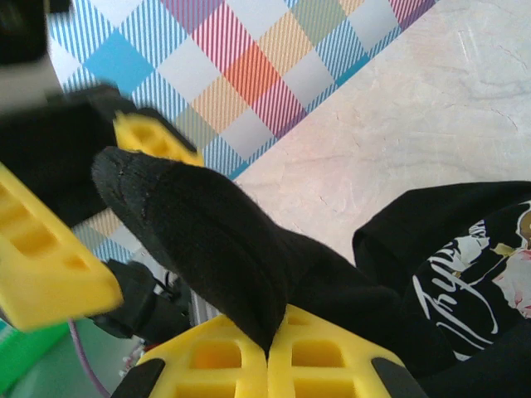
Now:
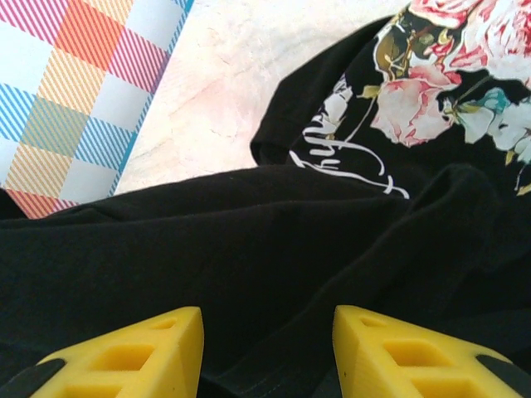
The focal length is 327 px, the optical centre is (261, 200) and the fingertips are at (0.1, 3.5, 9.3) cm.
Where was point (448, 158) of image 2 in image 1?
out of view
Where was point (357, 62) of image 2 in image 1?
[497, 215]
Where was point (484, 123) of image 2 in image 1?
out of view
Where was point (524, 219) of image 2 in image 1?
out of view
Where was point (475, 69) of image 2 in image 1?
out of view
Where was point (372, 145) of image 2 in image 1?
[490, 299]
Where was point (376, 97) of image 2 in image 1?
[506, 257]
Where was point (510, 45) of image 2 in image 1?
out of view
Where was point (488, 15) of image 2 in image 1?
out of view
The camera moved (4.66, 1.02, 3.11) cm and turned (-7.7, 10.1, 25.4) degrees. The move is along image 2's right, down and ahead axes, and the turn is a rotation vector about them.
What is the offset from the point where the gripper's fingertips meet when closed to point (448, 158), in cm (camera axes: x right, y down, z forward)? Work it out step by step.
Same point in image 1: out of view, so can't triangulate
Depth ~ 20.2 cm
Right of the camera = (x - centre x) * depth / focal length = (448 - 261) * 20.2 / 327 = 11.6 cm
Down from the camera = (y - centre y) * depth / focal length = (158 - 200) * 20.2 / 327 = -2.6 cm
From the fingertips = (right, down, depth) - fingertips = (11.6, -2.6, 20.2) - (0.1, 3.5, 9.3) = (11.5, -6.1, 10.9) cm
Between the fingers? no
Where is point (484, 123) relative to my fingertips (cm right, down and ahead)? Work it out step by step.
Same point in image 1: out of view, so can't triangulate
Depth ~ 18.6 cm
Right of the camera ~ 12.9 cm
Down from the camera ~ -4.4 cm
From the fingertips = (right, down, depth) - fingertips = (12.9, -4.4, 18.6) - (0.1, 3.5, 9.3) = (12.8, -7.9, 9.3) cm
Between the fingers? no
